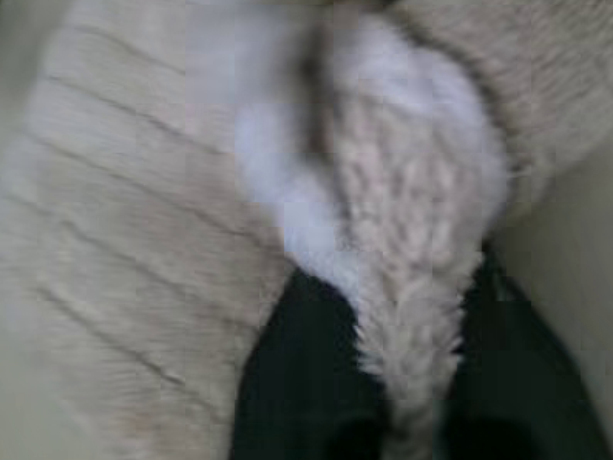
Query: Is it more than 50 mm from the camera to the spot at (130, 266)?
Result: Yes.
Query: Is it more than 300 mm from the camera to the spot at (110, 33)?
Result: No.
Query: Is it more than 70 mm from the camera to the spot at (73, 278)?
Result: Yes.
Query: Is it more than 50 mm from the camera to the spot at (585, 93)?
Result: Yes.
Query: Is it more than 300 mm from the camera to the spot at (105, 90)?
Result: No.
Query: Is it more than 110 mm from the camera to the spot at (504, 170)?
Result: No.
